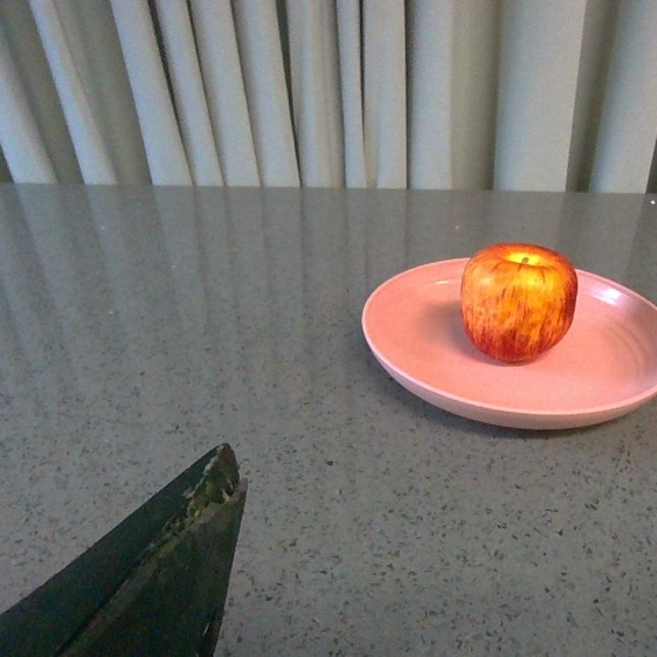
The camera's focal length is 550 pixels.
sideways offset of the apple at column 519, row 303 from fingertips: Right: 0.052 meters
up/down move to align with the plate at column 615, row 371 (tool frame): Down: 0.114 meters
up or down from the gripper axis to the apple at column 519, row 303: Down
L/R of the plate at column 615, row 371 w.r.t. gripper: Right
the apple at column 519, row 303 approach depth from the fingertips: 0.193 meters
